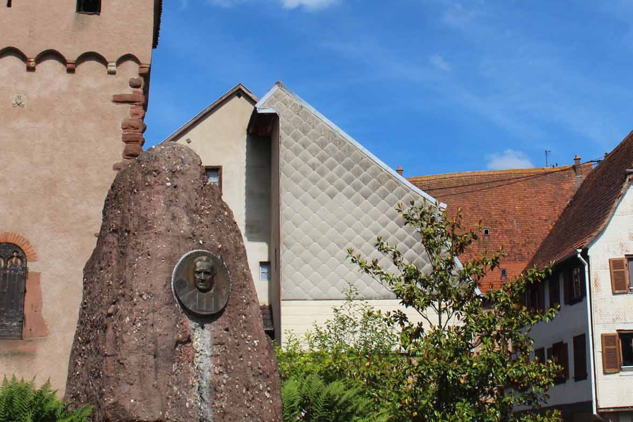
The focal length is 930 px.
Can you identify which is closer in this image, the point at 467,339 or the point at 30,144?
the point at 467,339

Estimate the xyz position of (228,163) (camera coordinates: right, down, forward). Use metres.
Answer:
(-2.64, -1.45, 28.36)

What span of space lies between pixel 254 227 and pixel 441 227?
1059 cm

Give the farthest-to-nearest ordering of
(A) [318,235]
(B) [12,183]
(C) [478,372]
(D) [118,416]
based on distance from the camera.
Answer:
1. (A) [318,235]
2. (B) [12,183]
3. (C) [478,372]
4. (D) [118,416]

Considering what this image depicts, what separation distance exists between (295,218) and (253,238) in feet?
6.50

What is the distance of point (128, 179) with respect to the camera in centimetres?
1032

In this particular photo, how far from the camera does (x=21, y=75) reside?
75.0ft

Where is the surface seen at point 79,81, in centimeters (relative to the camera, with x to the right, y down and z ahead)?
(-579, -318, 2310)

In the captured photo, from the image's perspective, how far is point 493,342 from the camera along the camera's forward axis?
693 inches

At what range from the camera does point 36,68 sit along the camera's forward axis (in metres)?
22.9

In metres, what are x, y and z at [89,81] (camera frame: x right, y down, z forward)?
(-5.56, -3.18, 23.14)

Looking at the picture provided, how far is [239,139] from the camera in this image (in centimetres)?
2858

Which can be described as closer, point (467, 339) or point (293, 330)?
point (467, 339)

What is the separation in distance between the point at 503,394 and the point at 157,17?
14584 millimetres

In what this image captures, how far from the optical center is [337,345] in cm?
2278

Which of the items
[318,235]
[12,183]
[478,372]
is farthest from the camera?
[318,235]

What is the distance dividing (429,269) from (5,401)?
1866 cm

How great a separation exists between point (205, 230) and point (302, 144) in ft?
57.3

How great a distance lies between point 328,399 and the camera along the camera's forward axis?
10.6 meters

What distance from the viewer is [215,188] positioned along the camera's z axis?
10734 mm

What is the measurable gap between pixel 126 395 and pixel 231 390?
106 centimetres

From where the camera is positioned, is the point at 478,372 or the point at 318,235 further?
the point at 318,235

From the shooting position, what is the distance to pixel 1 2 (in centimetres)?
2307
